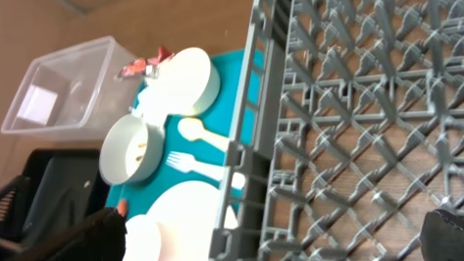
- Forward gap along the gripper's axis between gripper tips and the plate at x=182, y=224? No need to be exact.
- 11 inches
- Forward gap along the gripper's axis between gripper tips and the grey rack at x=413, y=80? No need to be exact.
- 11 inches
- Should the hand be moved left or right to match up with the grey rack at x=413, y=80?
- right
- does the gripper need to shift left to line up with the plate at x=182, y=224
True or false?
- true
